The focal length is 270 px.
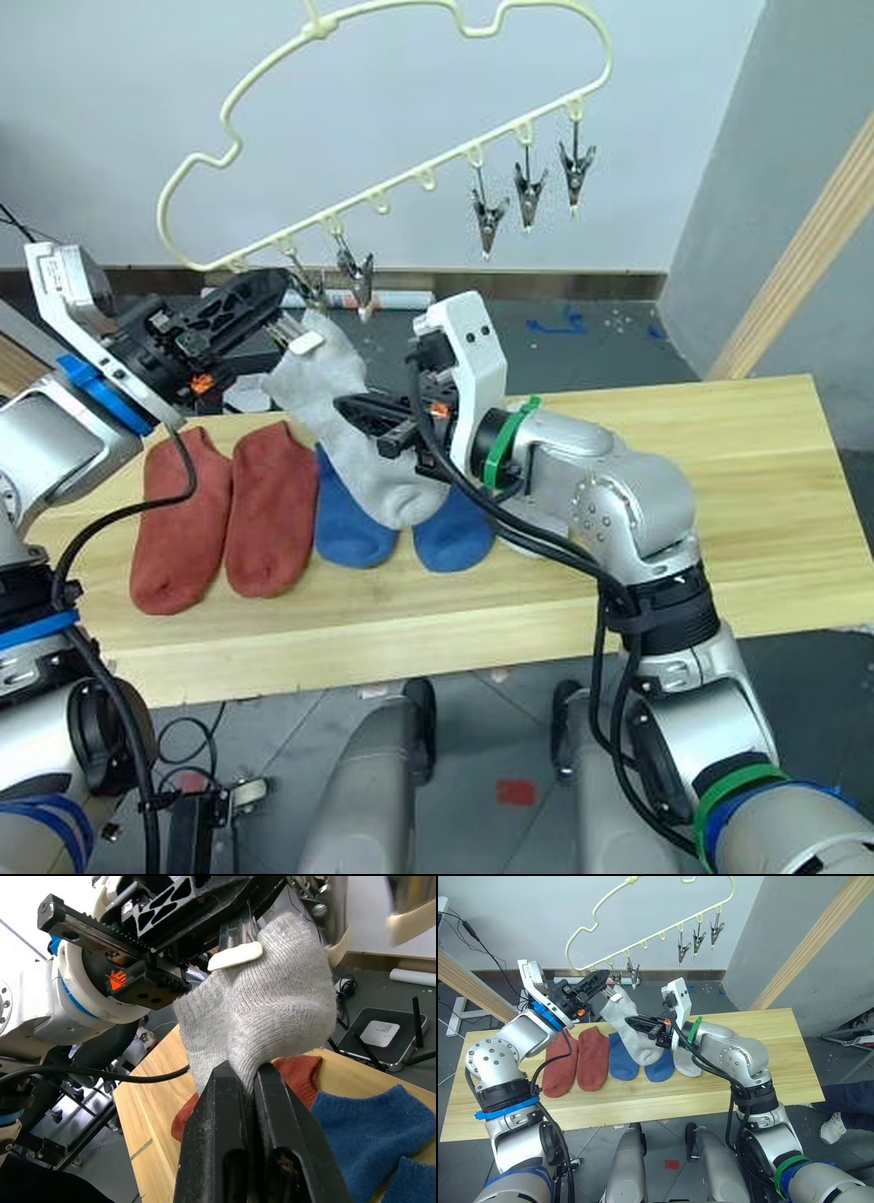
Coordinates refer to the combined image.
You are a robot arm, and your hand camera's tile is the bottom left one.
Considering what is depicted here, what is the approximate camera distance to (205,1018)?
0.115 metres

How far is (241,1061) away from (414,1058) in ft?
3.275

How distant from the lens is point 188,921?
0.117 meters

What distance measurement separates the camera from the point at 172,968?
143 mm

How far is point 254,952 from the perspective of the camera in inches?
3.80

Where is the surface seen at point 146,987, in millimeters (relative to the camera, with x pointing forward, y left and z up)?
(139, 38, 27)

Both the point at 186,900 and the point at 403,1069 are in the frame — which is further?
the point at 403,1069

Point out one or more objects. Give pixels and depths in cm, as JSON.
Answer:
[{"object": "router", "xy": [382, 1032], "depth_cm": 93.0}]

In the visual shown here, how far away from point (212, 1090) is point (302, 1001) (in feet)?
0.157

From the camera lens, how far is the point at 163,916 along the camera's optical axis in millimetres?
118

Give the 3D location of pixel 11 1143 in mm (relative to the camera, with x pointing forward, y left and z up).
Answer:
(226, 179, -90)

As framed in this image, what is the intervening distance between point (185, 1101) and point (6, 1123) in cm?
24.9

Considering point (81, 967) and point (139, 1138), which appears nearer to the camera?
point (81, 967)

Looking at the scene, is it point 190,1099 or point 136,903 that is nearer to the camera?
point 136,903

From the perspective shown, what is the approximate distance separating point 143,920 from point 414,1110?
25.6 centimetres

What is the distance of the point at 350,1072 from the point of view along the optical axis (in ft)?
0.978

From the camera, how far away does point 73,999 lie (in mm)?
165

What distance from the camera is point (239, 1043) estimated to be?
85mm
